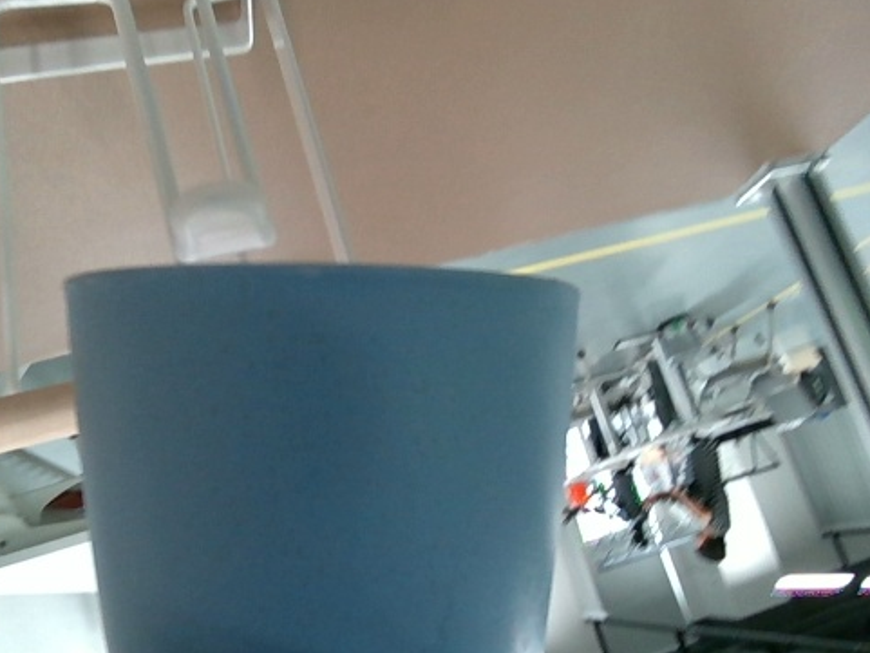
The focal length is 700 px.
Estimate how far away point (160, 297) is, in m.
0.075
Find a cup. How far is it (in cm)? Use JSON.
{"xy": [319, 550], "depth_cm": 8.0}
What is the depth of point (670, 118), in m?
0.483
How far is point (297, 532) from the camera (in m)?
0.080
